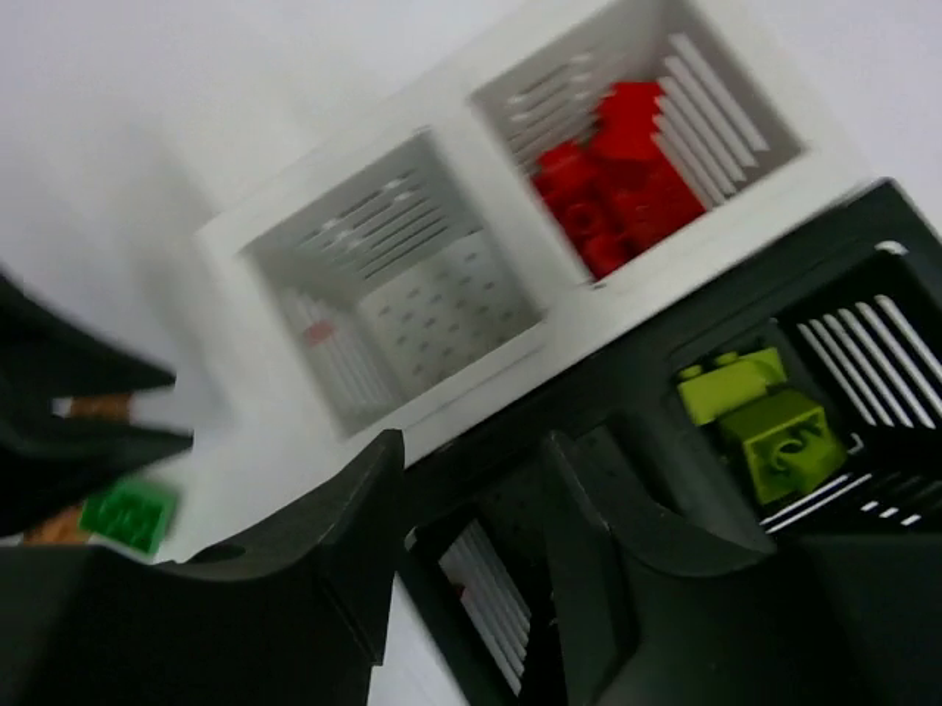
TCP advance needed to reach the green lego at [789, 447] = 4 cm
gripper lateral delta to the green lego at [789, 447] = right 12 cm
